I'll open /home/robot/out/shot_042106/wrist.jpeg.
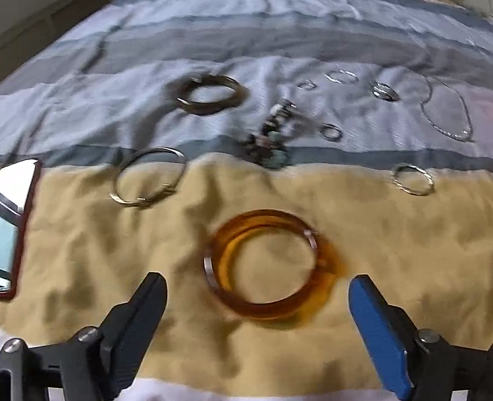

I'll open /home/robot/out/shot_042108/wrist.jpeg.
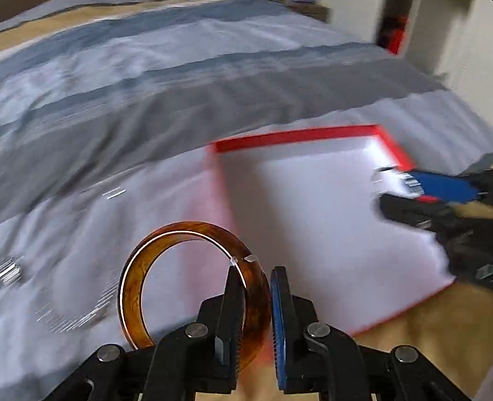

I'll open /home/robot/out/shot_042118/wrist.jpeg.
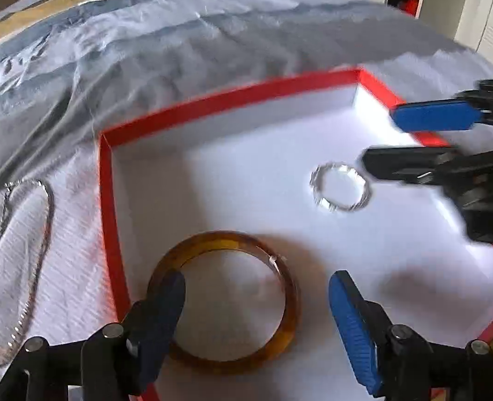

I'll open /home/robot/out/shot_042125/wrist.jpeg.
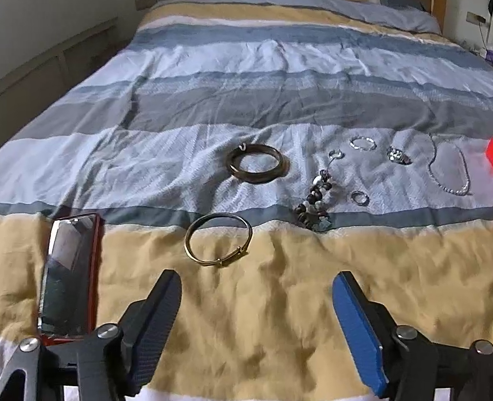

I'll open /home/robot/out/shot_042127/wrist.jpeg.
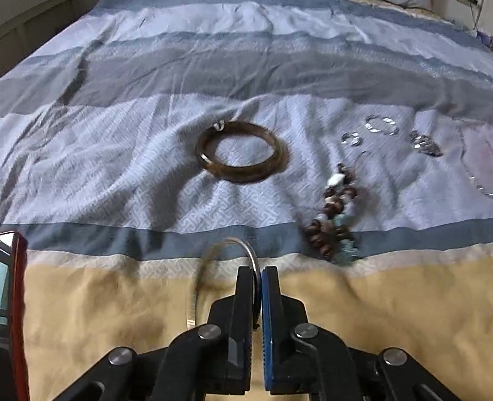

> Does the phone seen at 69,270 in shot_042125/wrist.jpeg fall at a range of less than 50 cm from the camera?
Yes
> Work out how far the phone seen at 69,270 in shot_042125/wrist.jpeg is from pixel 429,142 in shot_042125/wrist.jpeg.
Roughly 55.1 cm.
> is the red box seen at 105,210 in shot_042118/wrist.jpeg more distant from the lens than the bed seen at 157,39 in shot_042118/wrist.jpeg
No
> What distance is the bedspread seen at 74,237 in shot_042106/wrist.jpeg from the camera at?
Roughly 19.4 cm.
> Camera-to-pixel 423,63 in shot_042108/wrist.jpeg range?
It's roughly 132.6 cm from the lens.
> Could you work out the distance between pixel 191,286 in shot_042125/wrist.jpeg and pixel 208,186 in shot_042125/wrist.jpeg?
Somewhere around 13.2 cm.
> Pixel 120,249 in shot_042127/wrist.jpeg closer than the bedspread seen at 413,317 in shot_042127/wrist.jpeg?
No
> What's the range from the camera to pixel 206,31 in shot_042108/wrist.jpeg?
It's roughly 64.7 cm from the lens.
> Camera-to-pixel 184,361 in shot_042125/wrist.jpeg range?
The camera is 20.5 cm from pixel 184,361 in shot_042125/wrist.jpeg.
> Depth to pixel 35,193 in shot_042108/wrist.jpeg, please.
27.1 cm.
